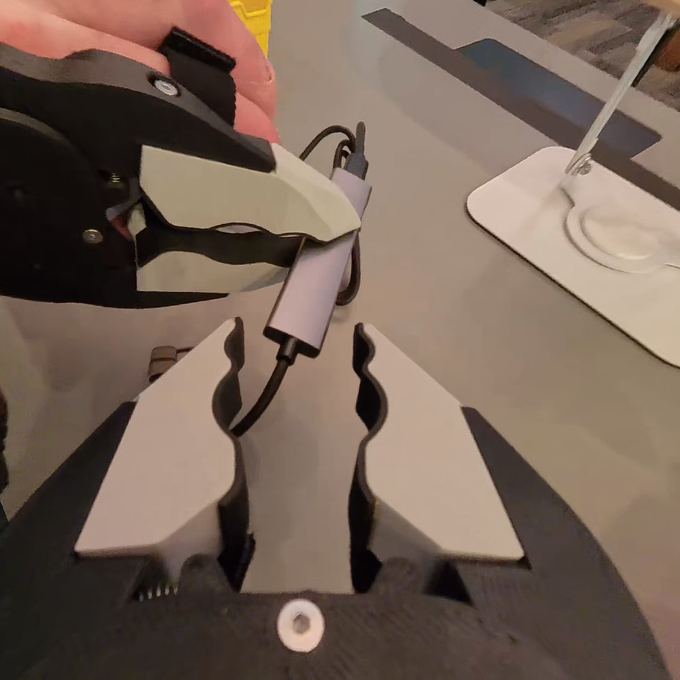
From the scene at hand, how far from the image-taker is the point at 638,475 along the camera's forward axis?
0.856 ft

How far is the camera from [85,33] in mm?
105

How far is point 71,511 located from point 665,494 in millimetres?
322

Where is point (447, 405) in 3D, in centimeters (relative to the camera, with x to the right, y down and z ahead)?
(2.6, 1.7, 9.6)

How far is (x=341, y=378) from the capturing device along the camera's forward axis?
10.42 inches

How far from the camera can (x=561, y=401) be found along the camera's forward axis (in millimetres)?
281

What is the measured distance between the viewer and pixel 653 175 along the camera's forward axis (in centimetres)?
44.1

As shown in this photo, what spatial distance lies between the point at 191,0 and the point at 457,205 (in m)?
0.30

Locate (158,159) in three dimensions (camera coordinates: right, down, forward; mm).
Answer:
(-53, -52, 109)

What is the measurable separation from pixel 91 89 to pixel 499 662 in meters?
0.13

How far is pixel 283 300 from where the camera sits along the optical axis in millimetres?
143

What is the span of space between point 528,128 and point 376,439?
0.49 metres

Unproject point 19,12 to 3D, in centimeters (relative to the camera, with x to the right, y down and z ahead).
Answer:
(-8.4, -8.5, 9.6)

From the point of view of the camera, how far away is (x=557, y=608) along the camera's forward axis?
57 mm

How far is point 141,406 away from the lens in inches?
3.36

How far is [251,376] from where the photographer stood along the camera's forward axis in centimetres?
25.5

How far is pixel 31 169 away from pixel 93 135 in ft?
0.06

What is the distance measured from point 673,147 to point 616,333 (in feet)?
0.96
